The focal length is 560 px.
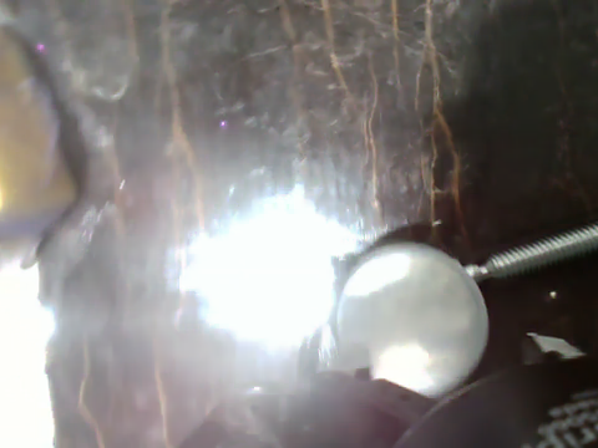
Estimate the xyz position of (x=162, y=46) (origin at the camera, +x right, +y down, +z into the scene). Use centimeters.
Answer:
(-7.6, -10.0, 32.6)

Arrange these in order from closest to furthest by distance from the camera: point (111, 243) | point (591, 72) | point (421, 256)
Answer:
point (421, 256) < point (591, 72) < point (111, 243)

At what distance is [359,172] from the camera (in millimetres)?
318

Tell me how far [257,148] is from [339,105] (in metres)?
0.053

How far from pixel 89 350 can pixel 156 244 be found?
74mm

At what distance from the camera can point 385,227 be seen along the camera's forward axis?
0.319 m

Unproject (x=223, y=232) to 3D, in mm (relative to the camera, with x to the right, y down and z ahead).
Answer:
(-43, 5, 328)

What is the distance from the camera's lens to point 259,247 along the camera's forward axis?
0.327 meters

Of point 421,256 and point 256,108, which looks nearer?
point 421,256

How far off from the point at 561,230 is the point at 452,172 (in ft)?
0.223

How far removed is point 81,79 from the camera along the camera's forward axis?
33.2cm

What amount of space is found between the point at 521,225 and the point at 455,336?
10.1 centimetres

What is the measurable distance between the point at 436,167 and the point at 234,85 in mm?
123

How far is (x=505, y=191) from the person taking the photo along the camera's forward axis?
31.0cm

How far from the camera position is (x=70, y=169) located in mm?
336

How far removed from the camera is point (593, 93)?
0.992 ft

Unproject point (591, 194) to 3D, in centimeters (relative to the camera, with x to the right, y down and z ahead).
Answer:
(16.4, -1.6, 30.5)

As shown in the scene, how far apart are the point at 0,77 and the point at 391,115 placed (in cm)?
20.0

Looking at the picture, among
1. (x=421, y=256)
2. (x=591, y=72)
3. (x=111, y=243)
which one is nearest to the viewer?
(x=421, y=256)

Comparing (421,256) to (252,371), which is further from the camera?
(252,371)

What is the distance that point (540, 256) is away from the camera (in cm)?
29.1

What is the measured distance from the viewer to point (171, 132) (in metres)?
0.329

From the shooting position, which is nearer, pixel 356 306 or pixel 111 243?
pixel 356 306
